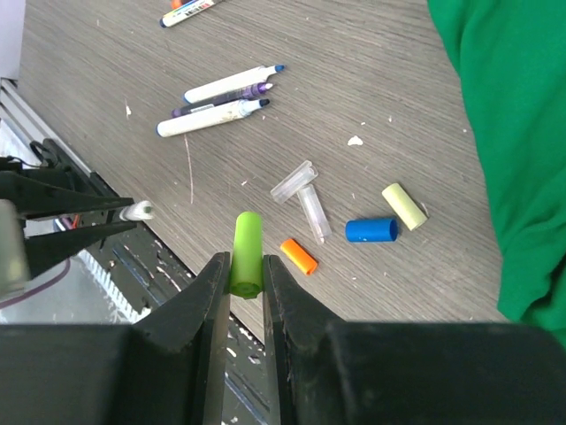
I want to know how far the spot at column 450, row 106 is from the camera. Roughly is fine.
23 centimeters
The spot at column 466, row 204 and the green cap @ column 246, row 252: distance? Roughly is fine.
15 centimeters
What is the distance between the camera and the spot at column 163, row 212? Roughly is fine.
40 centimeters
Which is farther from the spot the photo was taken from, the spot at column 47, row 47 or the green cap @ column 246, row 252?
the spot at column 47, row 47
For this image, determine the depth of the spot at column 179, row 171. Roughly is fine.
38 centimeters
